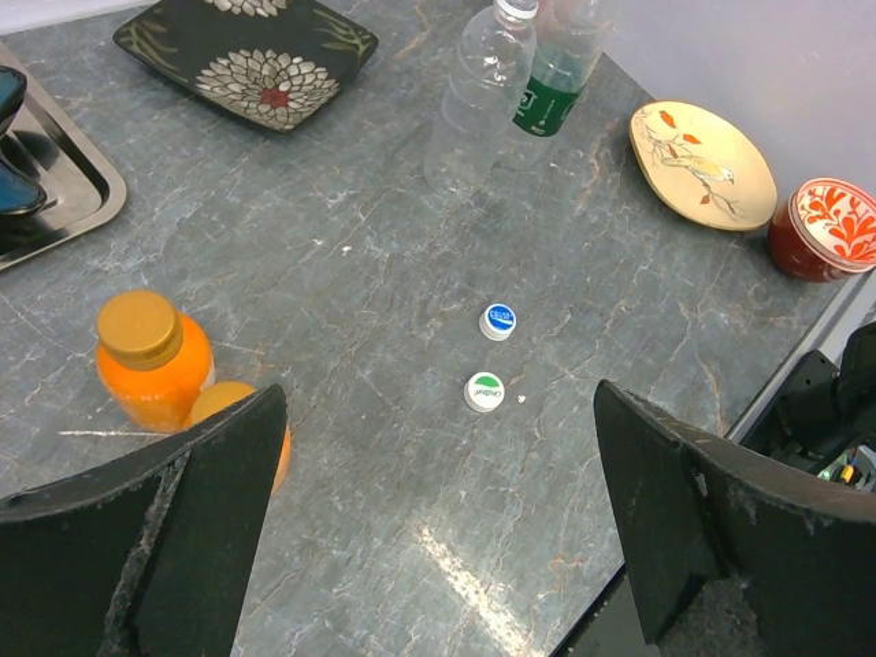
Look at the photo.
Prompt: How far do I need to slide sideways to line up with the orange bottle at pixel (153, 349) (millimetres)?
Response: 155 left

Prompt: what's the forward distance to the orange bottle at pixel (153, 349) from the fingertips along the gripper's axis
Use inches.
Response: 4

